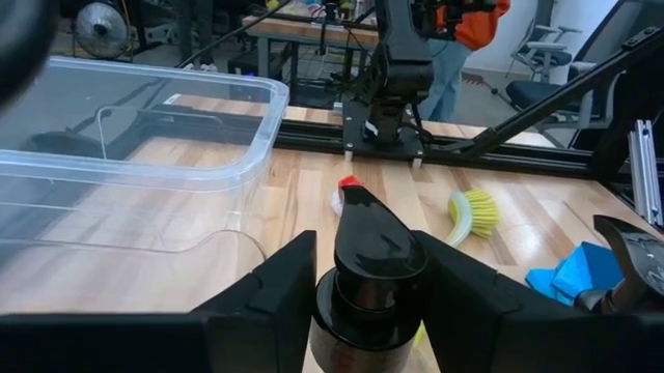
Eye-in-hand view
In camera coordinates, the spot at x=85, y=45 has a depth of 126.6 inches.
Taking depth into account, the black cap at x=376, y=247 and the spot at x=22, y=146 are 14.8 inches apart.
The distance from the camera to the spot at x=175, y=256 is 8.9 inches.
The distance between the lens and the spot at x=22, y=146 is 12.1 inches.
In camera coordinates, the spot at x=154, y=115 has a depth of 13.4 inches.
